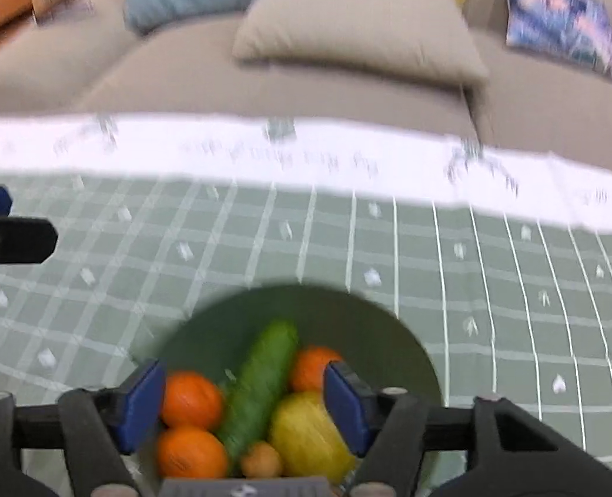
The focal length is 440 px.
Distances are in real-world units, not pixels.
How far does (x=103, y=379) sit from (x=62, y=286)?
0.419 ft

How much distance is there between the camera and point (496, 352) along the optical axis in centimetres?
37.2

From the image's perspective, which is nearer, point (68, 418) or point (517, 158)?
point (68, 418)

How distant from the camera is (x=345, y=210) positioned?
19.60 inches

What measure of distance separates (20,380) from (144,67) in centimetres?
67.0

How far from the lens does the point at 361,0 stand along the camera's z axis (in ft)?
2.452

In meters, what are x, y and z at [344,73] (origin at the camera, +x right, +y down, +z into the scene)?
(0.073, -0.303, 0.724)

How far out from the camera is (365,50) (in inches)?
27.05

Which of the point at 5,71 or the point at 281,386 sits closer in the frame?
the point at 281,386

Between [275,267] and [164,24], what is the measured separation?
84.3 centimetres

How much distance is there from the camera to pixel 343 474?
0.864 feet

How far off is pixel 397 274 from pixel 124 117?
0.498 meters

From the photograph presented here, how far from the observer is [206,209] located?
49.4 centimetres

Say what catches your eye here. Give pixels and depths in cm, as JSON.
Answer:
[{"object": "fruit-filled dark green round bowl", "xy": [405, 339], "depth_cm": 29.9}]

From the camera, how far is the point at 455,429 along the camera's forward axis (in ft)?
0.285

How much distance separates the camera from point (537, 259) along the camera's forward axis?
1.492ft

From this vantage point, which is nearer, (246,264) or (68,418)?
(68,418)

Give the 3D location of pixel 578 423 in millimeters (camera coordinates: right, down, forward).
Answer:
(253, 152, 320)
